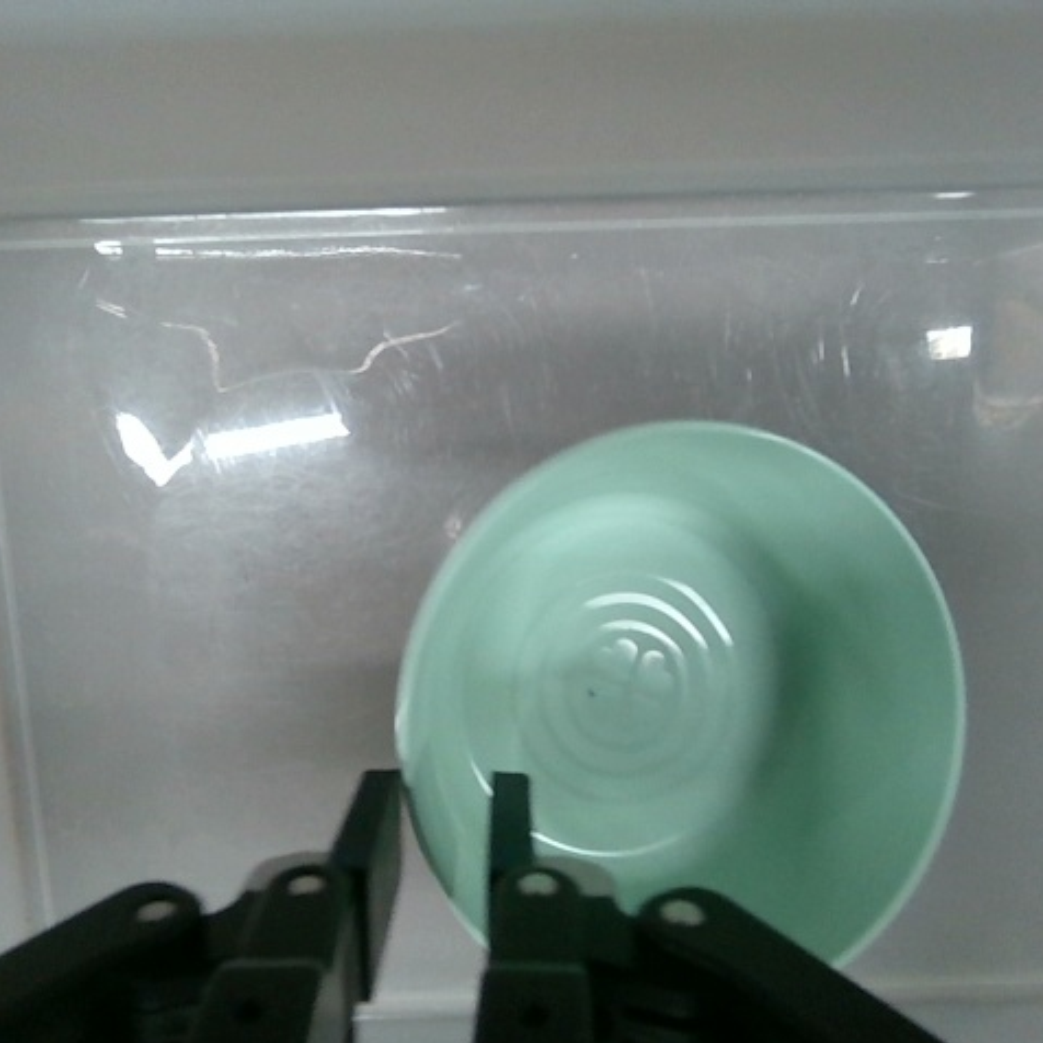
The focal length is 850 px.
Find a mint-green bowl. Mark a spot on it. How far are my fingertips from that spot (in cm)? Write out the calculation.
Where the fingertips would meet: at (442, 856), depth ≈ 16.4 cm
Mint-green bowl: at (684, 656), depth ≈ 20.9 cm
Ahead = object depth − fingertip depth = 20.9 − 16.4 = 4.5 cm
Right of the fingertips ≈ 5.7 cm
Down from the fingertips ≈ -3.2 cm
Distance = √(ahead² + right² + down²) = √(4.5² + 5.7² + (-3.2)²) = 7.9 cm
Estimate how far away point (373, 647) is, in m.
0.223
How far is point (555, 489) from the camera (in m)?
0.191
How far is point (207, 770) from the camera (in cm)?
22.8
